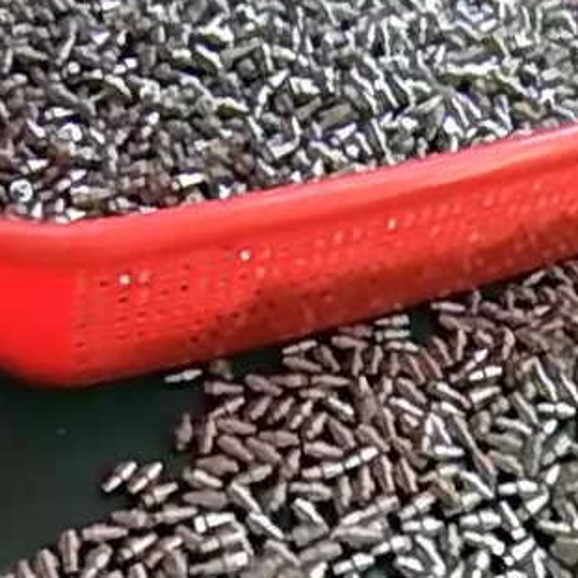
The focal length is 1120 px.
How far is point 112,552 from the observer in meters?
0.258

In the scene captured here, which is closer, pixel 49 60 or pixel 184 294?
pixel 184 294

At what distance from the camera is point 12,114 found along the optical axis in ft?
1.028

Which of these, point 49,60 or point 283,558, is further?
point 49,60

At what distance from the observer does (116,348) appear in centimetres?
27.5

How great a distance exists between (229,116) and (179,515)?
0.361ft

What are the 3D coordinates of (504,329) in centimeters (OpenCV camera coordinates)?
(6.0, 1.1, 31.2)

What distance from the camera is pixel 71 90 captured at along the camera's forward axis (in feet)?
1.046

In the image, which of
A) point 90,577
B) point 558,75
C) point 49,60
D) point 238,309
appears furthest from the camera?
point 558,75

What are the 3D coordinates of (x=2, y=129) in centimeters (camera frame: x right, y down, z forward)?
(-8.0, -4.5, 31.0)

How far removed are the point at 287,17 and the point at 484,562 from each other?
170 millimetres

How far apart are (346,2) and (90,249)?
16.4 cm

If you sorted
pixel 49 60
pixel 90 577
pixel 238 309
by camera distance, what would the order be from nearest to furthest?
pixel 90 577
pixel 238 309
pixel 49 60

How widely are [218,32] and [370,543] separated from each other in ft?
0.500

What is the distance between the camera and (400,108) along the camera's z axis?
0.329 meters

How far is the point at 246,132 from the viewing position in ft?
1.007

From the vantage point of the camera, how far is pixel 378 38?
1.132 ft

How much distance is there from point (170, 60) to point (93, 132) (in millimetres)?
32

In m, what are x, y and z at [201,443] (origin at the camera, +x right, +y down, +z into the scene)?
(-0.021, 0.038, 0.280)

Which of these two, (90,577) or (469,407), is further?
(469,407)

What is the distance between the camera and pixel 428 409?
0.292 m

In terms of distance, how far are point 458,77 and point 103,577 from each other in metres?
0.183

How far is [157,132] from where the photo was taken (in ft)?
0.997
